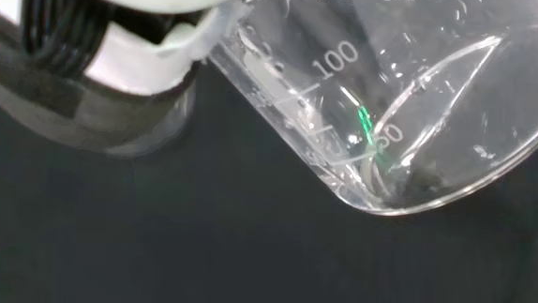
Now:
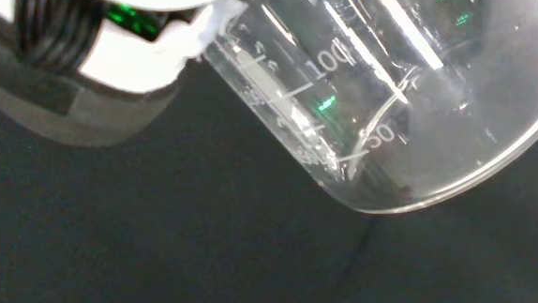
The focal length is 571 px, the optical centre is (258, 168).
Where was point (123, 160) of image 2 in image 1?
[203, 241]
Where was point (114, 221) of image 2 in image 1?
out of view
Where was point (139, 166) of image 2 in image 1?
[220, 244]
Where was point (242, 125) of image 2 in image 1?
[321, 188]
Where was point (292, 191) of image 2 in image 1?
[393, 250]
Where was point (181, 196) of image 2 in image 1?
[267, 269]
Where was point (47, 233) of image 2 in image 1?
out of view
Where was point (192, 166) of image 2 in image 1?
[275, 237]
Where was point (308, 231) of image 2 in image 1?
[422, 292]
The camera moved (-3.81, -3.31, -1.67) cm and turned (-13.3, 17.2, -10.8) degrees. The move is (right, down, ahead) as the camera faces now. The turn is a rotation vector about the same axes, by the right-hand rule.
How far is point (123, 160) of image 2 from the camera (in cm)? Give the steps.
Match in image 1: (203, 241)
Lens distortion: small
With the camera's turn undone = (203, 241) rotated by (13.3, -17.2, 10.8) degrees = (18, 78)
Parallax in x = 18 - 123 = -105 px
Pixels from centre = 18 - 258 = -240 px
Depth = (focal length · move right - pixels from centre · move ahead) / parallax = (571 · (-3.81) - (-240) · (-1.67)) / (-105) = (-2175.51 - 400.8) / (-105) = -2576.31 / (-105) = 24.5 cm
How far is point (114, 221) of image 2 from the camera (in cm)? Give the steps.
Match in image 1: out of view, so can't triangulate
Estimated depth ≈ 24.5 cm
